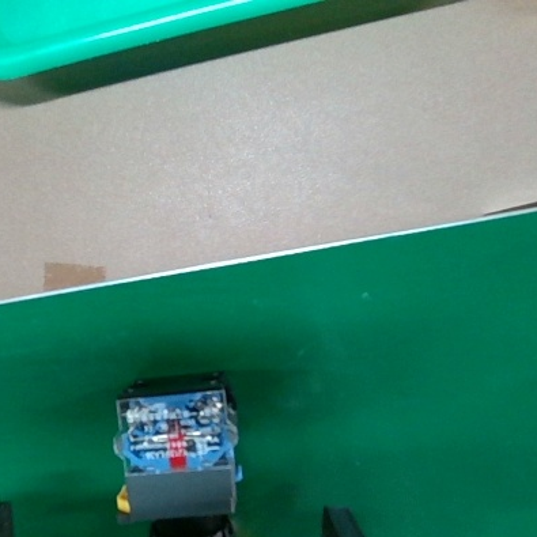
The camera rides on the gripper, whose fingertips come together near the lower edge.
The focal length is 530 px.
**Which side of the fingers is the yellow button at (180, 476) on, and how far over? (Unit: millimeters) Leave out the unit. Count left as positive.**
-3

**Hand frame: the yellow button at (180, 476)'s up/down offset from the tool axis? (Unit: millimeters) Leave out the unit. Positive means down.**
-20

